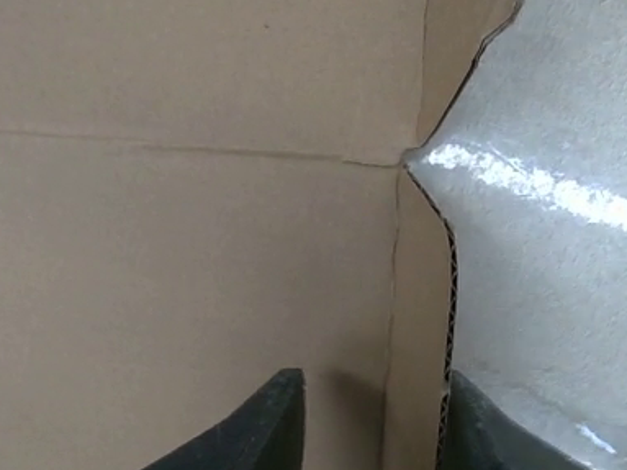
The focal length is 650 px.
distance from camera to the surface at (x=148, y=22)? Somewhere near 0.177 meters.
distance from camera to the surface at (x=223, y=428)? Somewhere near 0.104 meters.
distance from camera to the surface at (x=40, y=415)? Somewhere near 0.184 meters.
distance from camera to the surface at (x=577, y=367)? Somewhere near 0.163 meters.
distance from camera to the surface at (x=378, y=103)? Somewhere near 0.169 meters.
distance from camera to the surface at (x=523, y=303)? Somewhere near 0.164 meters.
